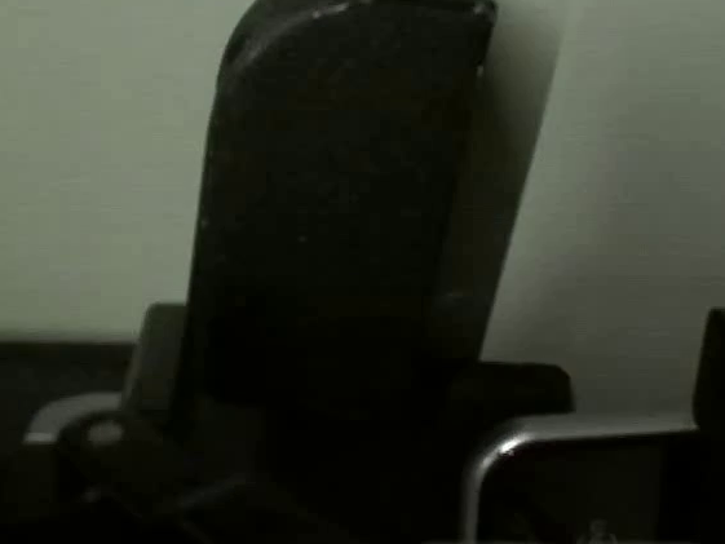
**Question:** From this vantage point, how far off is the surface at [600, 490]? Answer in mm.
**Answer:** 220mm

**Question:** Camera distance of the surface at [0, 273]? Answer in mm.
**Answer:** 215mm

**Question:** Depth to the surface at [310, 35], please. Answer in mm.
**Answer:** 151mm

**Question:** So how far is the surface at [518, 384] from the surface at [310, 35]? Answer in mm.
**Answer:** 107mm

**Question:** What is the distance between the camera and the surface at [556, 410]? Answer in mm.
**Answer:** 227mm

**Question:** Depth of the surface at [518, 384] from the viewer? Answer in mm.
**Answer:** 225mm

